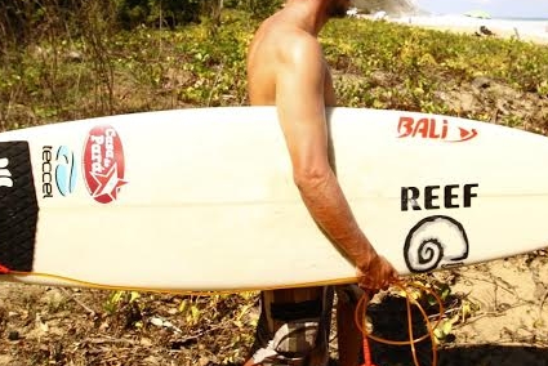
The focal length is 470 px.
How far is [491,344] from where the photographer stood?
260 centimetres

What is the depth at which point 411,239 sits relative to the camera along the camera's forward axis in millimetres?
2066

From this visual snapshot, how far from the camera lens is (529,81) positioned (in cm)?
646

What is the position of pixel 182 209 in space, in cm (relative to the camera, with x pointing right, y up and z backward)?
(-37, -10, -207)

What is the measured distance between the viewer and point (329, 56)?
7.76 m

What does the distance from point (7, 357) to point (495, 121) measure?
482cm

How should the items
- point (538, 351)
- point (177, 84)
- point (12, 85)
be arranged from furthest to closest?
point (177, 84) → point (12, 85) → point (538, 351)

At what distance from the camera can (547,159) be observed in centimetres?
221

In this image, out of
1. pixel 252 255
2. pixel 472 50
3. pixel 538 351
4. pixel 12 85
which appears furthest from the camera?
pixel 472 50

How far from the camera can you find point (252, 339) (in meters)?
2.77

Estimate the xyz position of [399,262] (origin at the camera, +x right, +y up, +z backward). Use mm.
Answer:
(556, -339, -2074)

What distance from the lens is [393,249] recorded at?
2061 millimetres

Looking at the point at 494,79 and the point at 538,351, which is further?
the point at 494,79

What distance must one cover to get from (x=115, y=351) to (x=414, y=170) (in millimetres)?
1812

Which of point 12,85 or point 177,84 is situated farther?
point 177,84

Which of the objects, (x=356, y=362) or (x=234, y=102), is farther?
(x=234, y=102)

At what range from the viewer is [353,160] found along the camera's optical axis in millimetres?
2008

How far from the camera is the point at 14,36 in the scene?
4853 millimetres

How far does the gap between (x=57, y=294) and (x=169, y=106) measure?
3.15 m

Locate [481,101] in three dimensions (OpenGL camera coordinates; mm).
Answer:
(2759, 1081, -5866)

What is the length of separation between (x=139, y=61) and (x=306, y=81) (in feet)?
19.1

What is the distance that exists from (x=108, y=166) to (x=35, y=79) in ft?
17.7

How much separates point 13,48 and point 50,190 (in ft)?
12.4
